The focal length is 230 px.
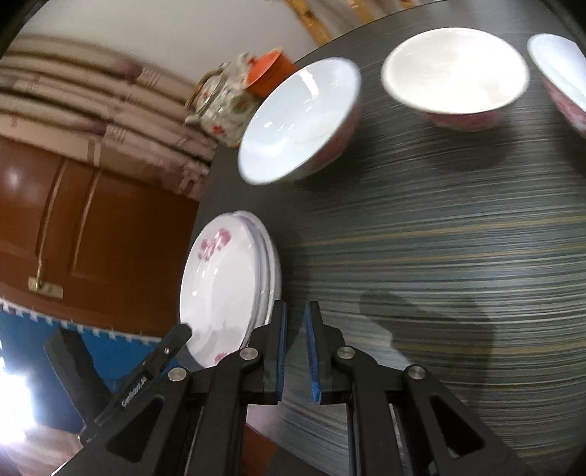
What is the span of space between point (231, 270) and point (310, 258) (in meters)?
0.112

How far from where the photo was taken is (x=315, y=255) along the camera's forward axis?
207mm

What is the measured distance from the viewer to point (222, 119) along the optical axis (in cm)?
34.2

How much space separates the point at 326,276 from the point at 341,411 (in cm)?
11.5

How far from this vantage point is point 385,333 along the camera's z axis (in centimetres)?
14.3

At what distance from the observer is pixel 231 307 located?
263 mm

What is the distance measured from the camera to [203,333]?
0.266 meters

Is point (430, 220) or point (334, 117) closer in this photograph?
point (430, 220)

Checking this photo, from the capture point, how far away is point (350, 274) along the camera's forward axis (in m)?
0.177

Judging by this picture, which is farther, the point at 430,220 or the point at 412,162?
the point at 412,162

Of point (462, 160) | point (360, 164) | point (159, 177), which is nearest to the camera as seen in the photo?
point (462, 160)

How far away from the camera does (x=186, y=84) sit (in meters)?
0.669

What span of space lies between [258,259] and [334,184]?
0.323ft

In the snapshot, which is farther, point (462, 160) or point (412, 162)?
point (412, 162)

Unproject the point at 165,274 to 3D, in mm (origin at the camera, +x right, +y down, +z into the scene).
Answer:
(-533, 149, 861)

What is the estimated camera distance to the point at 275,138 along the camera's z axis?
0.824 ft

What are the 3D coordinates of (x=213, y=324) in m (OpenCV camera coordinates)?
(-0.102, 0.110, 0.272)

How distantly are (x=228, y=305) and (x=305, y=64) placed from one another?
0.415 m

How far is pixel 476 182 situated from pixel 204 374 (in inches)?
7.46

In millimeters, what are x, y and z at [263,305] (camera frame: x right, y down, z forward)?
(-24, 54, 179)

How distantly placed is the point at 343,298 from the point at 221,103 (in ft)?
1.129

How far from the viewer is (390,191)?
6.73 inches

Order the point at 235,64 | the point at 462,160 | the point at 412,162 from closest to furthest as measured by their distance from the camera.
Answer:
the point at 462,160
the point at 412,162
the point at 235,64
